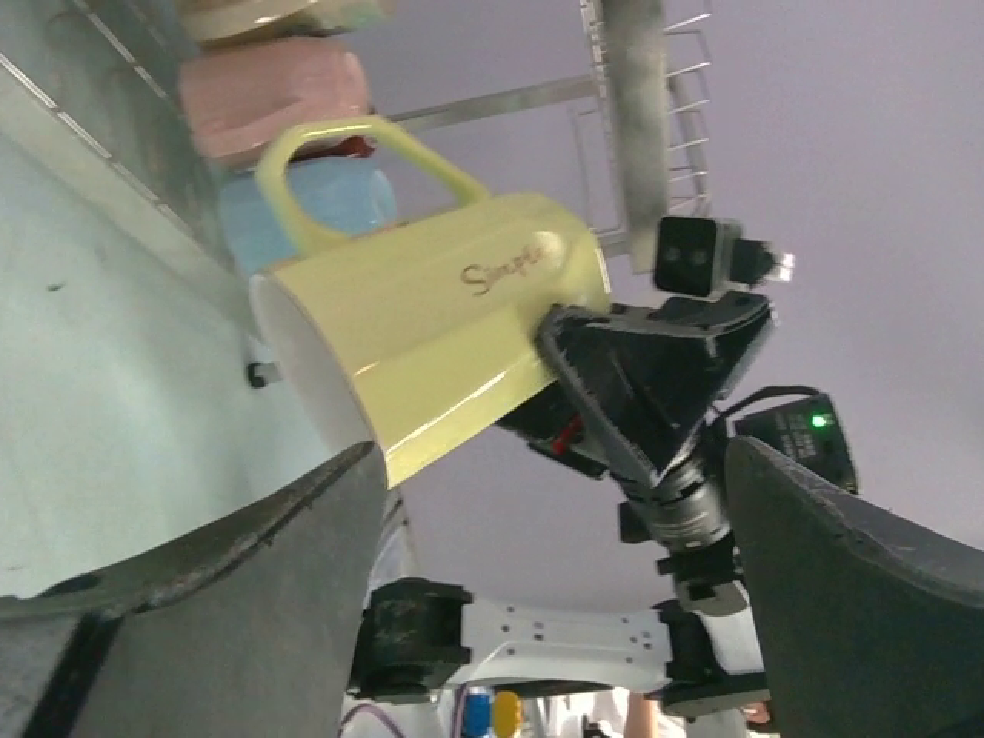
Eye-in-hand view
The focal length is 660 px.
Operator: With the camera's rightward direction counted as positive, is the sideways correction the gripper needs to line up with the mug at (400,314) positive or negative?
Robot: Negative
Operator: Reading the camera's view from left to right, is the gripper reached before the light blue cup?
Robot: No
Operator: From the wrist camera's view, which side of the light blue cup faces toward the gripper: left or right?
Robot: Right
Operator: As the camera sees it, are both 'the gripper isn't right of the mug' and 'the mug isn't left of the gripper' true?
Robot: No
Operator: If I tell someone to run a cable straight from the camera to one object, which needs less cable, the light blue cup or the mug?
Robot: The mug
